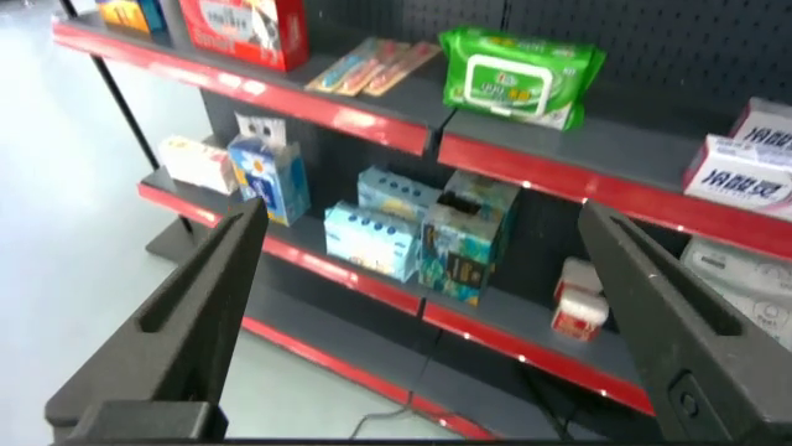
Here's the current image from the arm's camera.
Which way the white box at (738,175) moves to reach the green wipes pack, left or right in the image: left.
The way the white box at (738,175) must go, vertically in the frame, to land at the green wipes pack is up.
